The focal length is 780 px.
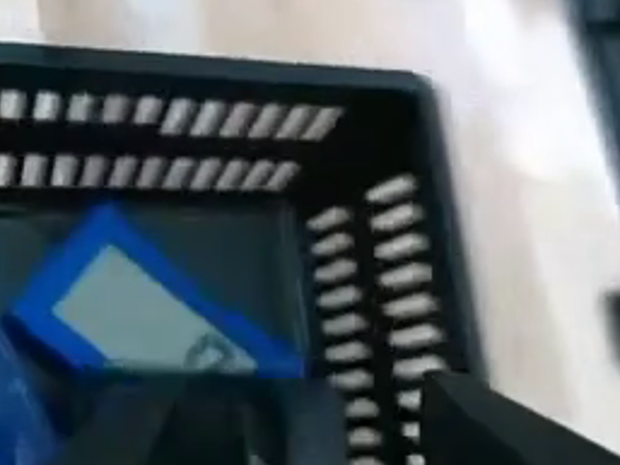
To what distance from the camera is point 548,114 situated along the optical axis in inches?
10.38

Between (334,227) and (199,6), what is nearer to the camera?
(334,227)

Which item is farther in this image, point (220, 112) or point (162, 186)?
point (162, 186)

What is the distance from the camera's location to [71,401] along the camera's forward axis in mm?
172

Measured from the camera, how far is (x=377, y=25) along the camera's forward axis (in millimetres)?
244

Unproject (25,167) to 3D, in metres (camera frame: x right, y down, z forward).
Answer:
(-0.064, -0.015, 0.170)

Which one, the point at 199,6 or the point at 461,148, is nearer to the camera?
the point at 199,6

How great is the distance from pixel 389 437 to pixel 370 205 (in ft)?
0.174

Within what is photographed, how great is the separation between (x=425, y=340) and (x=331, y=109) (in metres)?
0.054

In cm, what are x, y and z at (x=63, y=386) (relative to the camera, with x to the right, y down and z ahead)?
(-5.6, 3.5, 17.3)

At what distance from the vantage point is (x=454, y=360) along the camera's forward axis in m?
0.164

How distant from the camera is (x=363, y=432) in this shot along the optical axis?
185 millimetres

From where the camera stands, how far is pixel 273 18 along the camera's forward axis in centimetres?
22.9

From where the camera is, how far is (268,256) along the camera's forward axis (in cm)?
20.6

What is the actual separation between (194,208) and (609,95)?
0.519 feet

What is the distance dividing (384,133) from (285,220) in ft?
0.137

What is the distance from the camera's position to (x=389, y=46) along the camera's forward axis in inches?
9.59

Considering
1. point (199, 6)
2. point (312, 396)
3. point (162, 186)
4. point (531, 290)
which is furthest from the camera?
point (531, 290)

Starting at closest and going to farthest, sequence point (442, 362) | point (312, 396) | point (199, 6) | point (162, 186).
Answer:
1. point (312, 396)
2. point (442, 362)
3. point (162, 186)
4. point (199, 6)

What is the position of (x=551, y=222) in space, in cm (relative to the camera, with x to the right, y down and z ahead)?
(7.4, -0.3, 25.1)

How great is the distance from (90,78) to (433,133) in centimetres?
7.3

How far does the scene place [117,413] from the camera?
0.089m

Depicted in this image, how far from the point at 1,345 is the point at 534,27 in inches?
7.97
